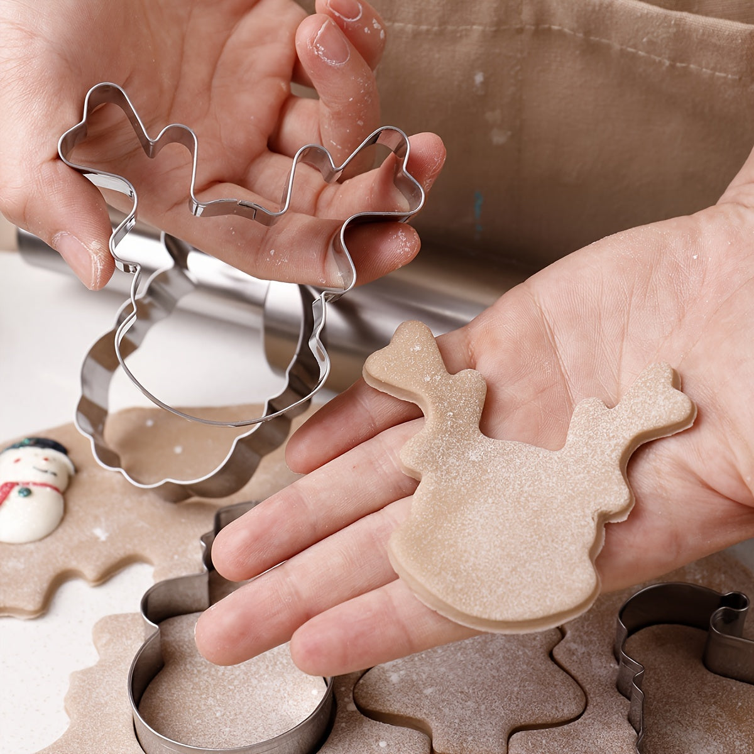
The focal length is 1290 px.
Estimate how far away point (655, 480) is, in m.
0.33
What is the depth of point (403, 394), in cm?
34.6
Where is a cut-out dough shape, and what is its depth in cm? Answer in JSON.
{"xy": [511, 491], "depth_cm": 32.3}
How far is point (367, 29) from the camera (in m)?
0.40
